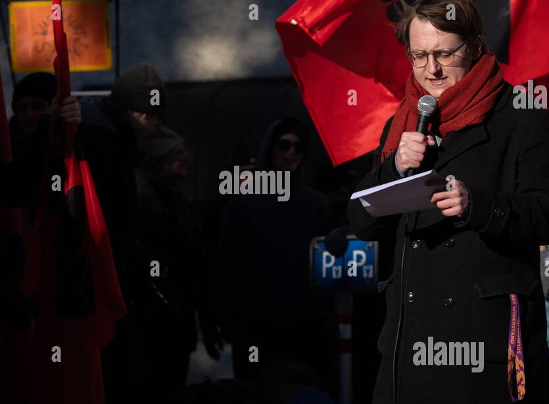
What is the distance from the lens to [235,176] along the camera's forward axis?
6.88 m

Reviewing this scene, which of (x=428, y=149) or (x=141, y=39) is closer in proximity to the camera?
(x=428, y=149)

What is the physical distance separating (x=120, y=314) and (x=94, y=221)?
0.36 metres

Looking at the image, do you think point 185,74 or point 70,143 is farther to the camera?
point 185,74

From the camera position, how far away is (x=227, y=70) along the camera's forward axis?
10929mm

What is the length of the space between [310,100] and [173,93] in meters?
6.16

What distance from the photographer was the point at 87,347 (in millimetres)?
4270

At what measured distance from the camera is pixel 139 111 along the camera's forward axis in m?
4.81

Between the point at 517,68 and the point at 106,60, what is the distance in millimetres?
4660

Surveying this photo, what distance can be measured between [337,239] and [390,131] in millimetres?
2037

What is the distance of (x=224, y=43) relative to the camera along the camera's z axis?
35.6ft

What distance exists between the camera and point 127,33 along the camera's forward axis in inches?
412

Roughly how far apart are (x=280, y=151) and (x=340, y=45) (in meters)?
1.58

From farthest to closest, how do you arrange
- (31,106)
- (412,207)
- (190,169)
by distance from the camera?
(190,169), (31,106), (412,207)

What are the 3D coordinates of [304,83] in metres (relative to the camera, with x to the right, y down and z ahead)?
(0.11, -0.45, 4.64)

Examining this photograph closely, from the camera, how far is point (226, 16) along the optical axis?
10598mm

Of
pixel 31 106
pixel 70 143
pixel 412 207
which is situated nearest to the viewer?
pixel 412 207

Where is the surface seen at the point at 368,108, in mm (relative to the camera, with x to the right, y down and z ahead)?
(358, -354, 4647)

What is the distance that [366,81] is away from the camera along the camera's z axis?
4617mm

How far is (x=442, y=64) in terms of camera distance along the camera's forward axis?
3.01 m

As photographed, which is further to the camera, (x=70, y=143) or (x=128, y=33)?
(x=128, y=33)

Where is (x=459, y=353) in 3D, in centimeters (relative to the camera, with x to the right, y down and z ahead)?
(44, 36, 293)

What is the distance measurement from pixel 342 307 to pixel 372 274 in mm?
247
